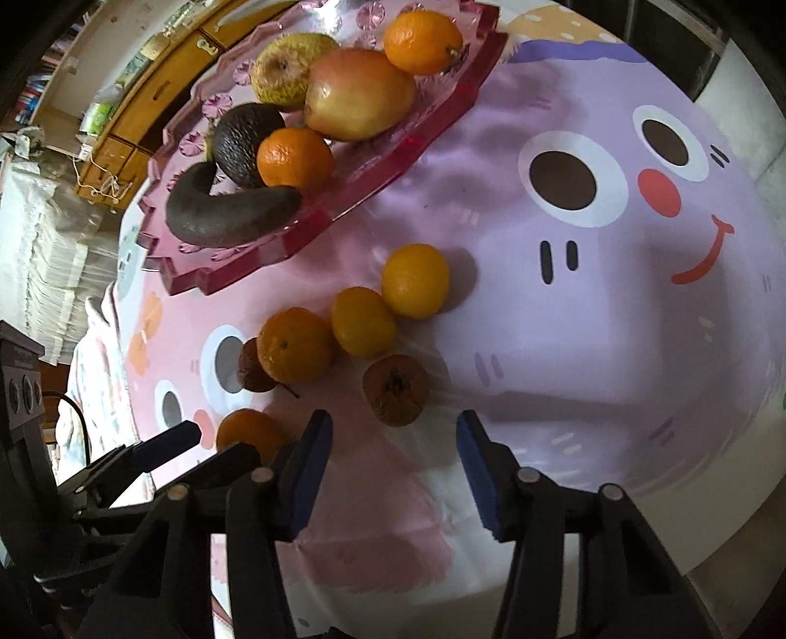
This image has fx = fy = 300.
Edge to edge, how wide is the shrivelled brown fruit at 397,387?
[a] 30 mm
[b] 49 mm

[a]

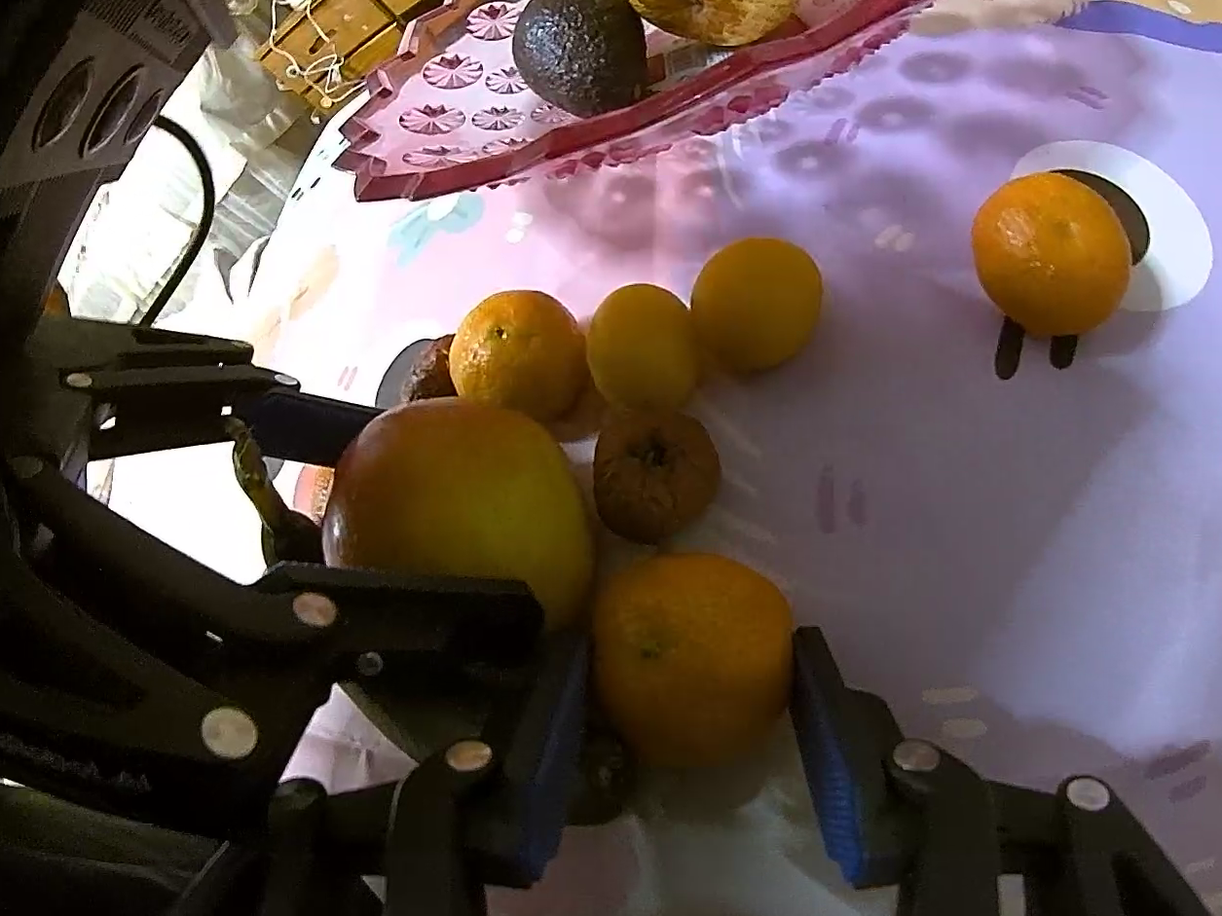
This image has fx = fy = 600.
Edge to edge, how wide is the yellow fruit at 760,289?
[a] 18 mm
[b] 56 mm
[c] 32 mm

[c]

